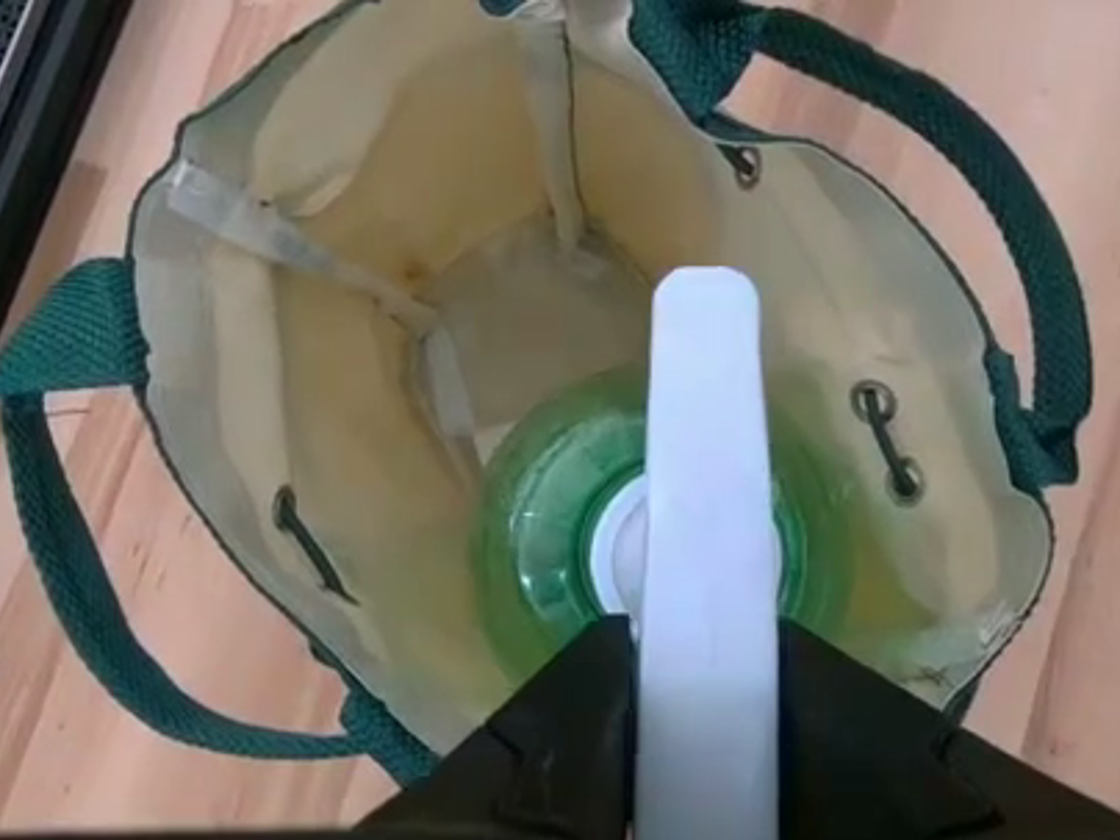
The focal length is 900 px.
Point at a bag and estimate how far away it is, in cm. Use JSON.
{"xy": [420, 212], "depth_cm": 23.1}
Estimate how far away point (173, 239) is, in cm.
17.9
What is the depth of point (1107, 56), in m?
0.314
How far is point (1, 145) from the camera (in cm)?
32.2
